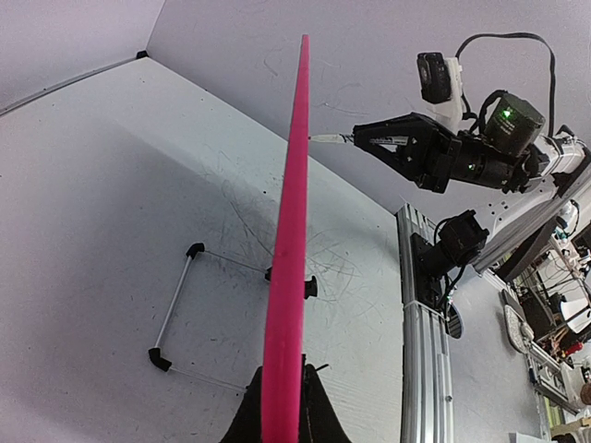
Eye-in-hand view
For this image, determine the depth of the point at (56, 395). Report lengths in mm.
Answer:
Roughly 185 millimeters from the viewpoint.
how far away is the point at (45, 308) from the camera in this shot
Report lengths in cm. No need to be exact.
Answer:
Roughly 23 centimeters from the viewpoint.
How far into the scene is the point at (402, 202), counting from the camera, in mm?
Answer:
It's about 738 millimeters away.
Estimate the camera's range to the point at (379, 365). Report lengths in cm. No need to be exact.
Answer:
Looks like 40 centimeters.
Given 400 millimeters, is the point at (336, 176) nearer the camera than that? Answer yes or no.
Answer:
No.
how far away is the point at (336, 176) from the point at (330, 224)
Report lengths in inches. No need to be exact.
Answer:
Roughly 7 inches.
